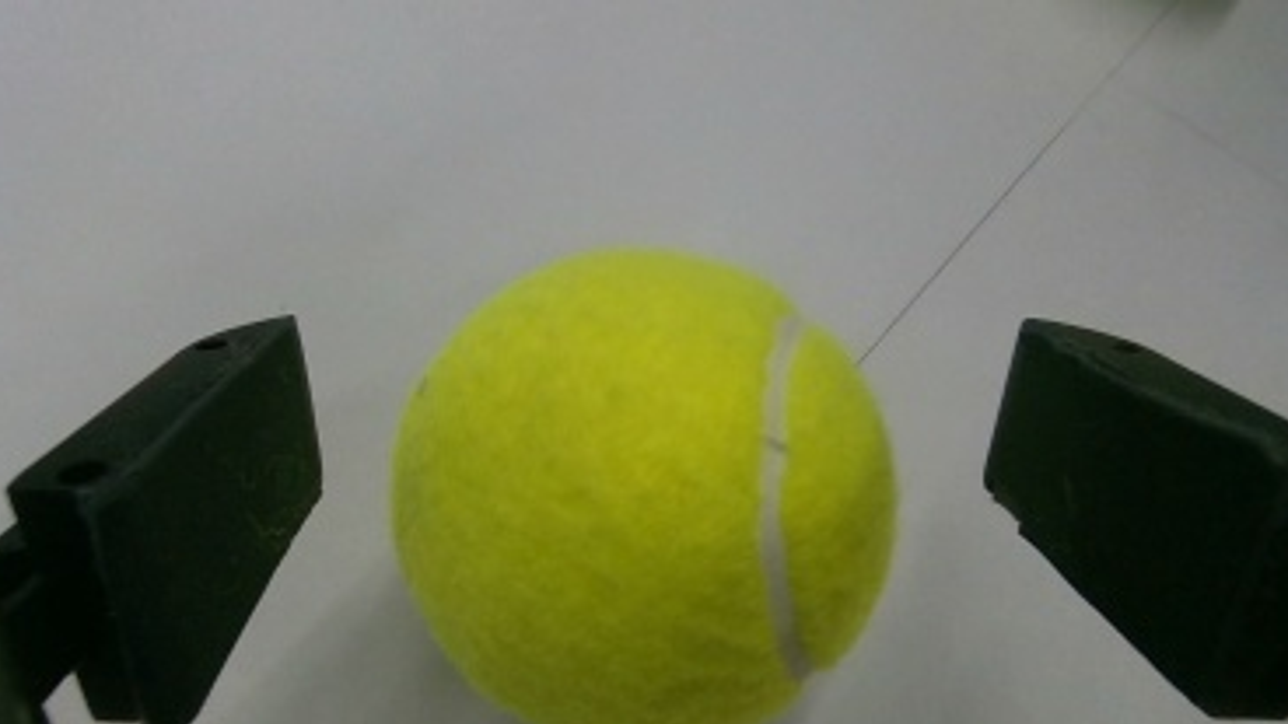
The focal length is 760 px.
Question: How wide must the gripper open to fit around the ball @ <645, 501>? Answer in a sentence.
Answer: The true width of the ball @ <645, 501> is 5.7 cm.

Question: Estimate how far from the lens the ball @ <645, 501> is. Answer in a sentence.
Answer: The z-distance from the camera to the ball @ <645, 501> is 7.3 cm.

